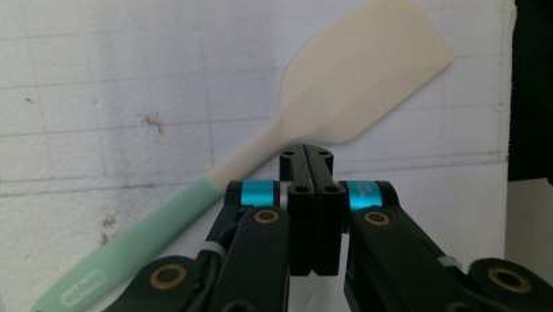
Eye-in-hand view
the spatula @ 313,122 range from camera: 12 centimetres
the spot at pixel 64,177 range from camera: 13 centimetres
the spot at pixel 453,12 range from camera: 11 centimetres
